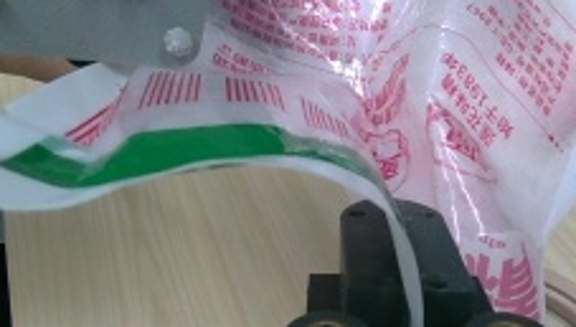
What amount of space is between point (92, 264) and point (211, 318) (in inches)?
2.96

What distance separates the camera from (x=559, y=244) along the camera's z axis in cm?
27.2

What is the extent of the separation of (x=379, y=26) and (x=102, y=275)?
0.678 feet

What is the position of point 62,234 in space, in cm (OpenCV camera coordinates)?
(-12.3, 4.0, 31.3)

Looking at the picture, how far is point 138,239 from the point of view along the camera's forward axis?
0.999ft

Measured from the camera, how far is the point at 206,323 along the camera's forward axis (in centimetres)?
26.5

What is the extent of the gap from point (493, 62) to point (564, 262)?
0.540 ft

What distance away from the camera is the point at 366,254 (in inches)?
3.42

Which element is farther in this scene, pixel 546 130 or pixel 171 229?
pixel 171 229

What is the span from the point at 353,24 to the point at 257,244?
0.17 meters

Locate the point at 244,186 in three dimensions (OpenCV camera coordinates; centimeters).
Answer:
(-2.4, 1.4, 32.4)

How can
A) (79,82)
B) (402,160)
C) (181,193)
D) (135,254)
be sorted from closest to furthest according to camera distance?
(79,82)
(402,160)
(135,254)
(181,193)

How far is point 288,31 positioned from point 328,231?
0.16 m

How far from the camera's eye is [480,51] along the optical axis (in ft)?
0.48

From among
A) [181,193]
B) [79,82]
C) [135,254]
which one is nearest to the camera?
[79,82]

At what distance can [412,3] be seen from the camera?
0.15 m

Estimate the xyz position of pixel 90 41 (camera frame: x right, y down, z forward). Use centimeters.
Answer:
(-3.5, -2.2, 10.5)

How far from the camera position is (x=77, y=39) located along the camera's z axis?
10.4 cm

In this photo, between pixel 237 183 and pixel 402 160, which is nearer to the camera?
pixel 402 160

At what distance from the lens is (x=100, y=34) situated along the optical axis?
0.345 ft

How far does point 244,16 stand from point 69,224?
20.8 cm

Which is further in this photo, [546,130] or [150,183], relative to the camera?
[150,183]

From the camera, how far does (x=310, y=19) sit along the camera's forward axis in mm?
155
